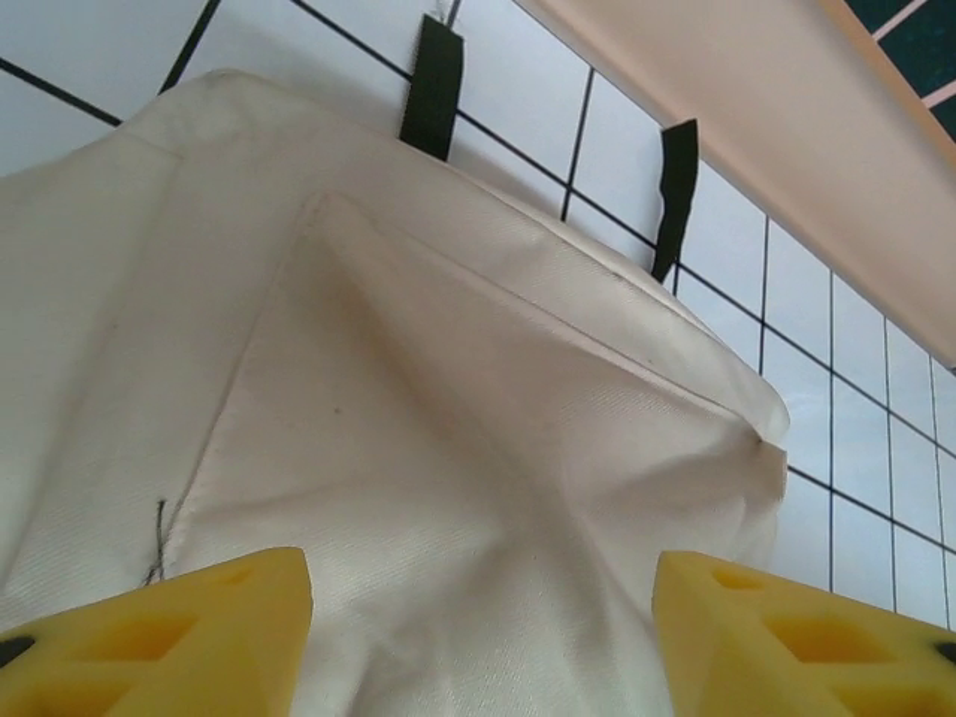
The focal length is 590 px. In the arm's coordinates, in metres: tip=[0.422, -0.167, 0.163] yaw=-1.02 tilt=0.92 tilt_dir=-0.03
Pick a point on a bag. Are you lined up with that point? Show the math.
Bag: at (287, 335)
Going straight down, the gripper lands at: (236, 543)
Gap right in the picture: about -0.006 m (measured parallel to the ground, though from here the point appears right of the landing spot)
Gap up in the picture: about 0.062 m
Picture right, in the arm's axes = (cos(yaw), sin(yaw)) = (cos(-1.02), sin(-1.02)) = (0.523, -0.852)
Picture up, in the arm's axes = (-sin(yaw), cos(yaw)) = (0.852, 0.523)
Move = gap right * picture right + gap up * picture up = -0.006 * (0.523, -0.852) + 0.062 * (0.852, 0.523) = (0.050, 0.038) m
New position = tip + move = (0.422, -0.167) + (0.050, 0.038) = (0.472, -0.129) m
Length of the move = sqrt(0.050^2 + 0.038^2) = 0.063 m
Lined up (within 0.02 m)? 0.063 >= 0.02, so no
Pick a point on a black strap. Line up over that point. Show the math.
Black strap: at (429, 108)
Going straight down, the gripper lands at: (236, 543)
Gap right in the picture: about 0.070 m
Gap up in the picture: about 0.209 m
Picture right, in the arm's axes = (cos(yaw), sin(yaw)) = (cos(-1.02), sin(-1.02)) = (0.523, -0.852)
Picture up, in the arm's axes = (-sin(yaw), cos(yaw)) = (0.852, 0.523)
Move = gap right * picture right + gap up * picture up = 0.070 * (0.523, -0.852) + 0.209 * (0.852, 0.523) = (0.215, 0.050) m
New position = tip + move = (0.422, -0.167) + (0.215, 0.050) = (0.637, -0.117) m
Length of the move = sqrt(0.215^2 + 0.050^2) = 0.221 m
Lined up already (within 0.02 m)? 0.221 >= 0.02, so no
